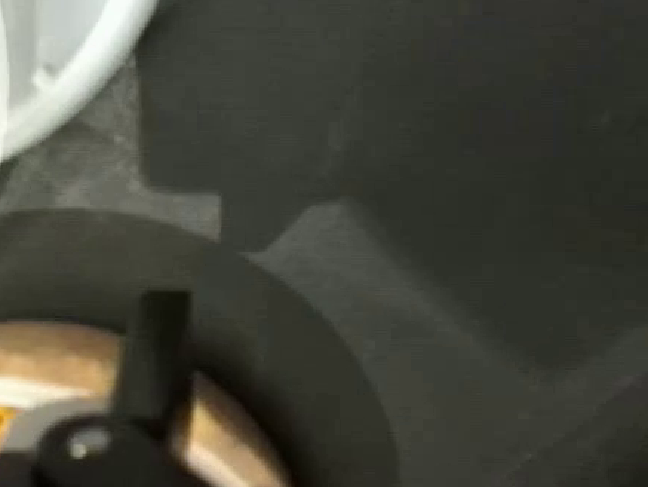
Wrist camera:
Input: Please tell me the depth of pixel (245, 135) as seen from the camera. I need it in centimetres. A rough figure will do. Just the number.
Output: 19
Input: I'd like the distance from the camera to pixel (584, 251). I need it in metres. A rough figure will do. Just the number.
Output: 0.19
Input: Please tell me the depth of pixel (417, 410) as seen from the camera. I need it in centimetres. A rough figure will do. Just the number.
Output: 21
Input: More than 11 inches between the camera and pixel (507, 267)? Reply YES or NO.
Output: NO
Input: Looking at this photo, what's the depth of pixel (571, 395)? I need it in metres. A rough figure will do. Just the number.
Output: 0.21
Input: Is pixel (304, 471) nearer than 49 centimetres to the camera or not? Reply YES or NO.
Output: YES
